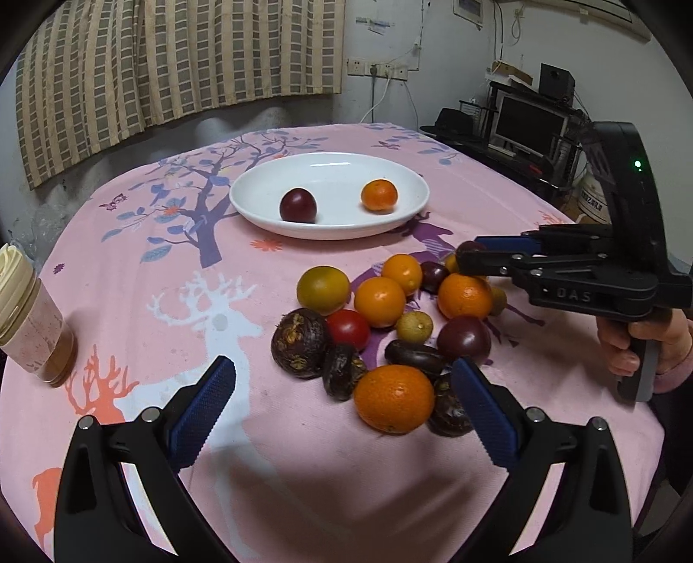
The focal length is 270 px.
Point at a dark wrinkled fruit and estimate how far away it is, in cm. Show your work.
Location: (302, 339)
Opposite edges: (290, 373), (312, 310)
Size in pixels = √((312 − 290)² + (373 − 310)²) = 67 px
Actual size ≈ 4.2 cm
Depth = focal length × actual size / size in pixels = 270 × 4.2 / 67 = 16.9 cm
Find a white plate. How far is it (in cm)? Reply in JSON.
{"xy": [335, 179], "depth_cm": 39.4}
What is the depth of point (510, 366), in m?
0.170
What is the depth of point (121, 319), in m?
0.185
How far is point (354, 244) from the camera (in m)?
0.271
